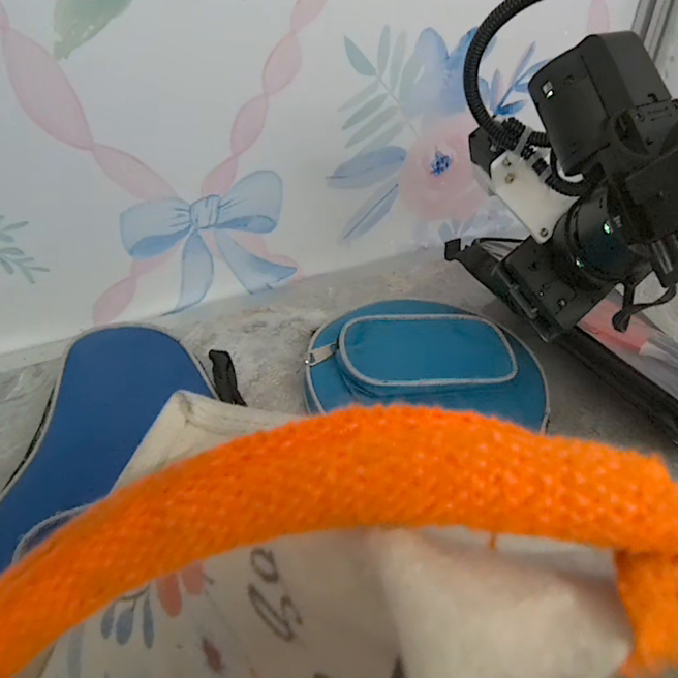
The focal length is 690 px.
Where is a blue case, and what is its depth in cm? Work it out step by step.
Location: (405, 350)
Edge pixels: (308, 351), (539, 370)
Span in the image = √((539 − 308)² + (370 − 351)²) = 232 px
Real span ≈ 18.8 cm
Depth = focal length × real span ÷ span in the image = 690 × 18.8 ÷ 232 = 55.9 cm
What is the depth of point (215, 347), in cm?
58.3
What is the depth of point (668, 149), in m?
0.369
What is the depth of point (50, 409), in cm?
46.1
